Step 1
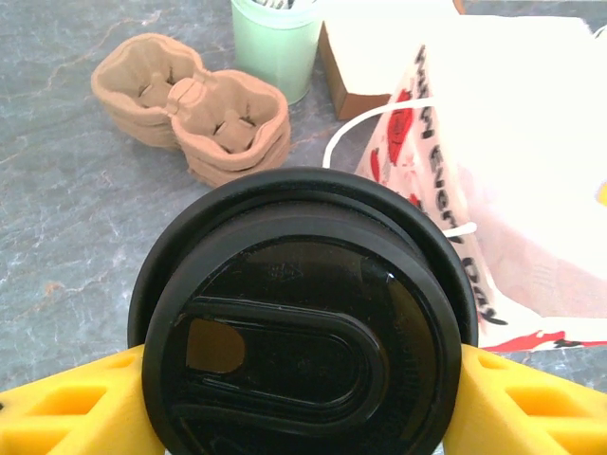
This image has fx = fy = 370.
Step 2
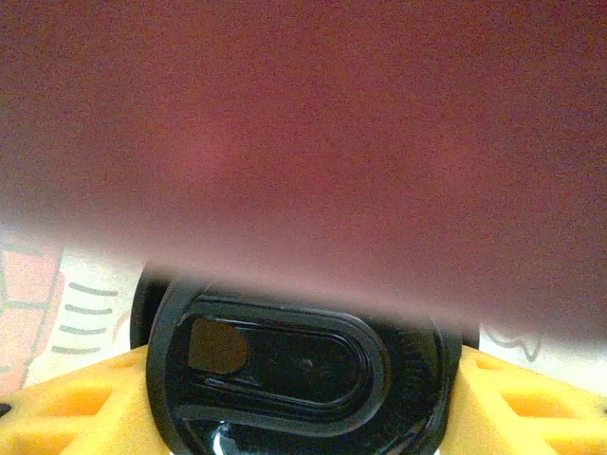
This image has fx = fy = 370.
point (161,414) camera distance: 3.1 in
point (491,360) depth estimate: 3.2 in
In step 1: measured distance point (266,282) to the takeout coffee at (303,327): 0.5 in
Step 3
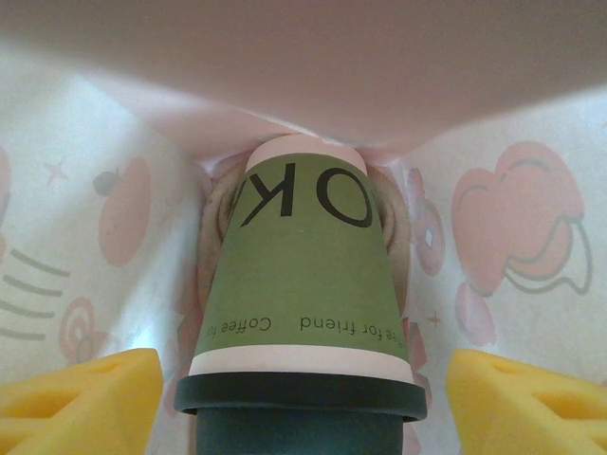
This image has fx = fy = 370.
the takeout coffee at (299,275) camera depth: 4.2 in
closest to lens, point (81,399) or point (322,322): Point (81,399)
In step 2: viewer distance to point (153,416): 3.2 in
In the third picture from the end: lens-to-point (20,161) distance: 17.8 in
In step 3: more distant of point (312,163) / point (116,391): Point (312,163)
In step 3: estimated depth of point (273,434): 3.4 in
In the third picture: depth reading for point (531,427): 2.4 in
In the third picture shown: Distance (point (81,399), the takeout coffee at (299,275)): 2.3 in
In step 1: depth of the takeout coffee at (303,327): 3.2 in
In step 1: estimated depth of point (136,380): 3.0 in
